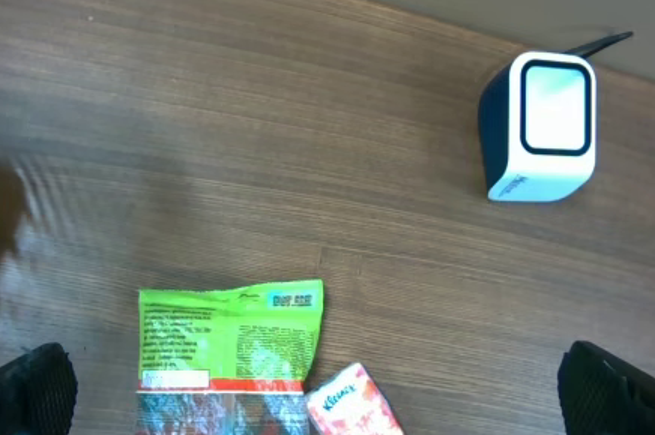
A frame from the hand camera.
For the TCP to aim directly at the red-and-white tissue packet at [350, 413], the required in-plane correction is 1 inch right and 9 inches down.
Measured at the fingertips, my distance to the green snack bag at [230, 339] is 11 inches.
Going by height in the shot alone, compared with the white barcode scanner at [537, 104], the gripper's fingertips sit lower.
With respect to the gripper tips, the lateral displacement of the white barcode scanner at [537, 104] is 8 inches right.
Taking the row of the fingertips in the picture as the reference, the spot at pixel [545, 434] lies below it.
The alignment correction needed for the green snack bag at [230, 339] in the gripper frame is 3 inches left and 7 inches down.
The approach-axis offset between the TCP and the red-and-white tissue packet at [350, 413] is 7 inches.
